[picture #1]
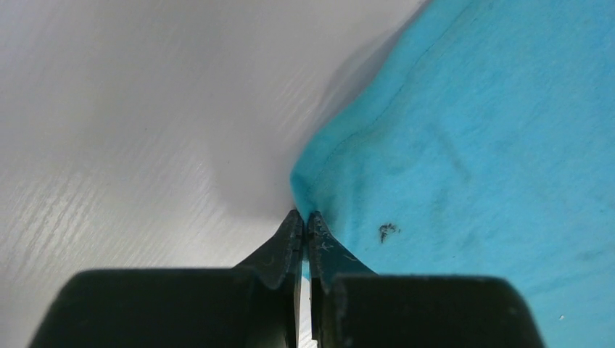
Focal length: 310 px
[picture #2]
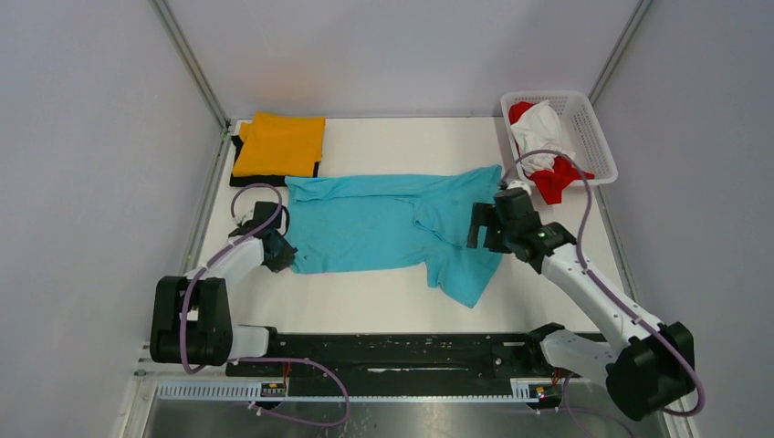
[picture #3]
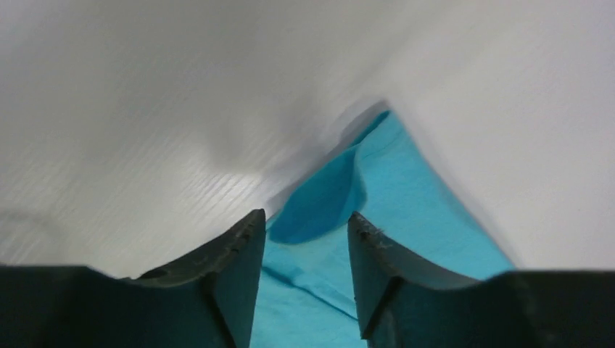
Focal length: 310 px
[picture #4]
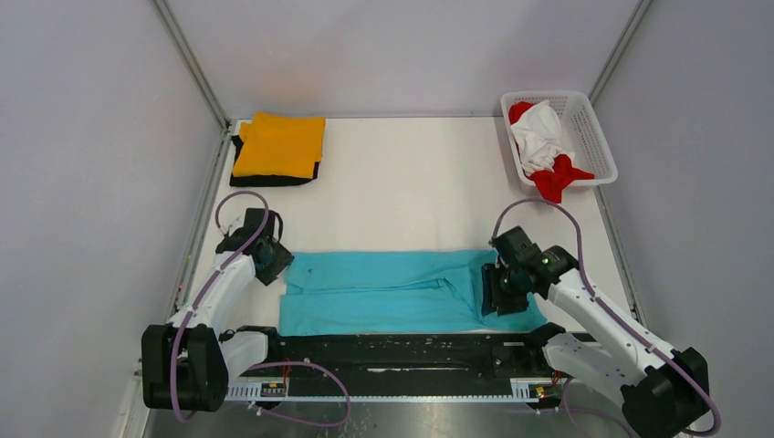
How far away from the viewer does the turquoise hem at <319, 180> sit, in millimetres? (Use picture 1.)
143 mm
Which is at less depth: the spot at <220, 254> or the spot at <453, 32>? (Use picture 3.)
The spot at <220, 254>
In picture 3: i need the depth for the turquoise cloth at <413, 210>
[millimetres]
203 mm
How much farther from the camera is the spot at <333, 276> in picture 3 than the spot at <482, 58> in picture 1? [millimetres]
89 mm
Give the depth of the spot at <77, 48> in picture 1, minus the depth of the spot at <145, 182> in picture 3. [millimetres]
-59 mm
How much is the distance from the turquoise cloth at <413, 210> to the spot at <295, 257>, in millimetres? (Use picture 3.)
83 mm
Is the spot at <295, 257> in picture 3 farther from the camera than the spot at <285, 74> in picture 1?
Yes
